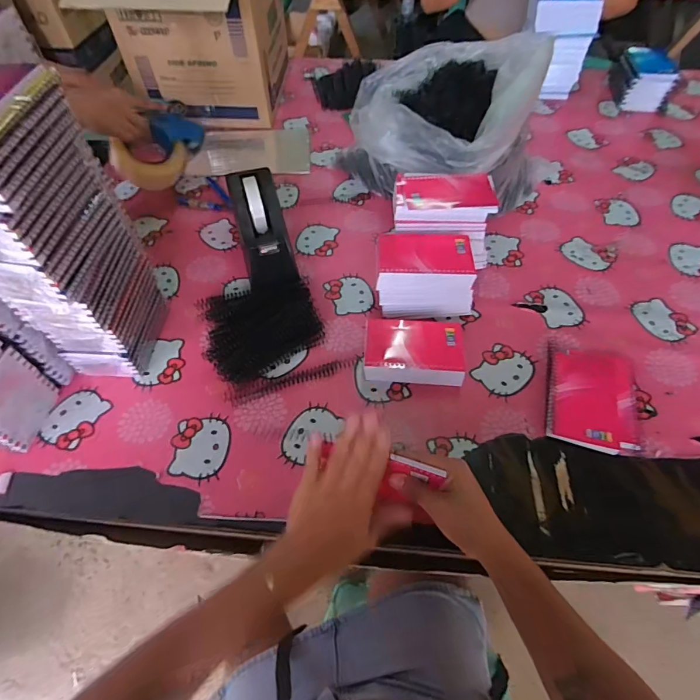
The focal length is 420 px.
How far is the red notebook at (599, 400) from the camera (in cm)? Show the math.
Edge pixels: (598, 351), (598, 451)
Actual span ≈ 13.1 cm
Apparent span = 451 - 351 = 100 px
Distance from the camera = focal length × actual span / apparent span = 420 × 13.1 / 100 = 55.0 cm
